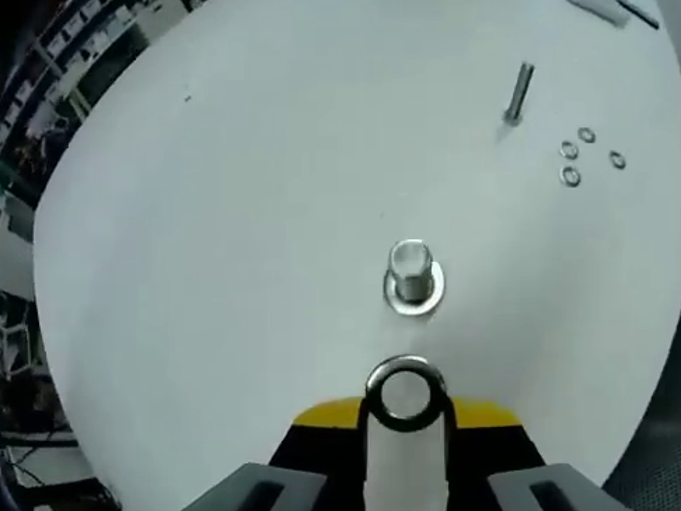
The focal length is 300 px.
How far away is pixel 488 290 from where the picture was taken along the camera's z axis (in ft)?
0.563

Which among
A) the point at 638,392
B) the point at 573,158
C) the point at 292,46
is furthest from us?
the point at 292,46

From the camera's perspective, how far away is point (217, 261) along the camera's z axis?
0.233 meters

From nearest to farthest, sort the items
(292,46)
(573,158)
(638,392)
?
(638,392) → (573,158) → (292,46)

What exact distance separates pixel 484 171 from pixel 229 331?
227 millimetres

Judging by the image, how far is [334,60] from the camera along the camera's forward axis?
0.281 meters

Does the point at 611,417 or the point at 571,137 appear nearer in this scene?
the point at 611,417

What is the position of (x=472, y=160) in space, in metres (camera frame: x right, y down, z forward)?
(0.098, -0.074, 0.202)

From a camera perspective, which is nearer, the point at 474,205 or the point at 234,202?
the point at 474,205

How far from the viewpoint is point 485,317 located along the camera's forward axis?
0.167 meters

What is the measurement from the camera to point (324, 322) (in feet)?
0.636

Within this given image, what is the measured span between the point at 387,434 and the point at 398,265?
114 millimetres

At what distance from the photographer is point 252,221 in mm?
234

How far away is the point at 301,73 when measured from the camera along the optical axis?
28.6cm

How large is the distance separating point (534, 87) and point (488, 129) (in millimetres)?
91

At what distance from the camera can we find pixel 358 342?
18.4 centimetres

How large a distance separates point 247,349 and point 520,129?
0.279 meters

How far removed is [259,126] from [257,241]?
125 millimetres

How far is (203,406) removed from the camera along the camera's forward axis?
199 mm

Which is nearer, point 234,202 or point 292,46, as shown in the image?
point 234,202

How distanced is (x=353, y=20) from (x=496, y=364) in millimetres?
428

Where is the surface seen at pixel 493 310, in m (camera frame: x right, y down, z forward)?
(0.096, 0.035, 0.167)

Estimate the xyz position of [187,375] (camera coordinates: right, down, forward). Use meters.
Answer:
(-0.134, 0.096, 0.211)
